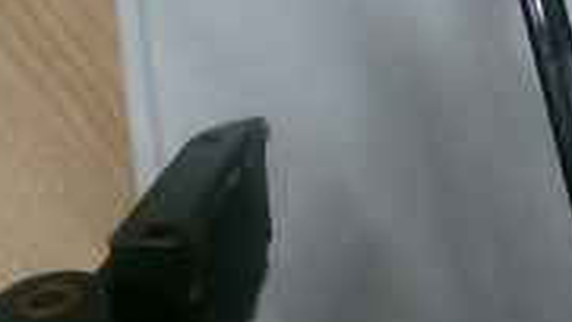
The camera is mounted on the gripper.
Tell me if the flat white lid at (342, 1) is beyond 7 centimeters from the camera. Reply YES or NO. YES.
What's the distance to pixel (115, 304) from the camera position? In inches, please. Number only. 2.9
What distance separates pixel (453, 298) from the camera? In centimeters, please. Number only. 13.8
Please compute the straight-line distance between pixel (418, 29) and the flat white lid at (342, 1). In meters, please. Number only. 0.018
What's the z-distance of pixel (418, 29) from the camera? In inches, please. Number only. 5.9
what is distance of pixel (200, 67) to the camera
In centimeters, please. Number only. 14.5
